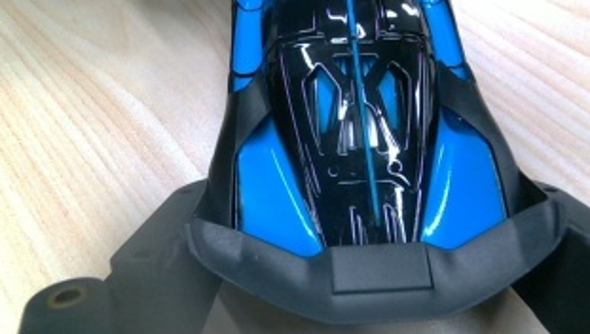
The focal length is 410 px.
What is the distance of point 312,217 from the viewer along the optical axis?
70 mm

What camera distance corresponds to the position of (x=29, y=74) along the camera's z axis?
5.80 inches

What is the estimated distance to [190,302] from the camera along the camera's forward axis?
2.92 inches

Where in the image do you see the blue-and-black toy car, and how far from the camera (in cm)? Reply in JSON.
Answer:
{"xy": [355, 114], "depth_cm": 7.5}

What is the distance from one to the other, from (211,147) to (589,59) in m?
0.128

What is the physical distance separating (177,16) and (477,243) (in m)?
0.137

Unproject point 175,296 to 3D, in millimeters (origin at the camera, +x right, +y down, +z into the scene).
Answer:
(-19, 21, 68)

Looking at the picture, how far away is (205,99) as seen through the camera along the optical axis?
135 mm

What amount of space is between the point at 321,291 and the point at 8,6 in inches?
6.92

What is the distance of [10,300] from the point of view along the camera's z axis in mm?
105

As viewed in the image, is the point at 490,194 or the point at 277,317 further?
the point at 277,317

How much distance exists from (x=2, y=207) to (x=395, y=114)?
11.1 cm

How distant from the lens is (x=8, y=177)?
125 mm

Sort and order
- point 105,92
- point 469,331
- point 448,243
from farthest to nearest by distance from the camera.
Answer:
point 105,92
point 469,331
point 448,243

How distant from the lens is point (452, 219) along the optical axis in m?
0.068

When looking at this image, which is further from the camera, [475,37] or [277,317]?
[475,37]

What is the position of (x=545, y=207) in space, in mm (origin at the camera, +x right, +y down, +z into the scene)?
(43, 7, 67)

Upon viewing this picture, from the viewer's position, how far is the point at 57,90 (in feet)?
0.467
